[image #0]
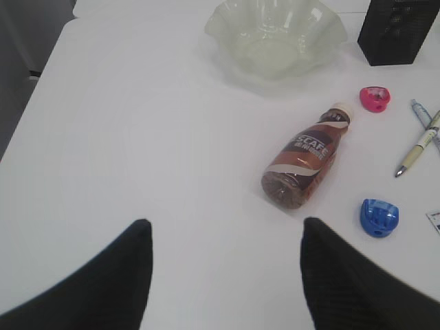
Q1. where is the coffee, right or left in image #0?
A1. right

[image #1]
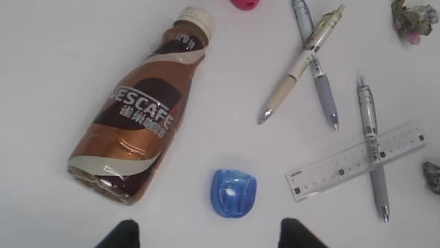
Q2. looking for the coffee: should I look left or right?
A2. left

